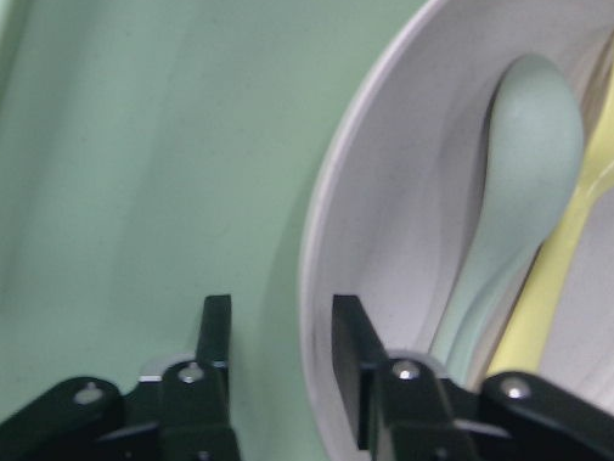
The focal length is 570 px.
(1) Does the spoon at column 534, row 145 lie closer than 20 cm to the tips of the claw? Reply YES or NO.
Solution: YES.
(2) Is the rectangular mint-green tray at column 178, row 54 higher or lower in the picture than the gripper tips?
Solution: Higher.
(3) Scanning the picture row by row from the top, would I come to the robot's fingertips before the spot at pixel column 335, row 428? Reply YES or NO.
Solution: YES.
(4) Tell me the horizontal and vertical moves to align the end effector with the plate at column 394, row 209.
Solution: Right: 3.2 cm; up: 3.2 cm.
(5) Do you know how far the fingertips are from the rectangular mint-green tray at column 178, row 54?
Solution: 8.1 cm.
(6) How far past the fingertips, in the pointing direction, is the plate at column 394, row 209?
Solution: 1.5 cm.
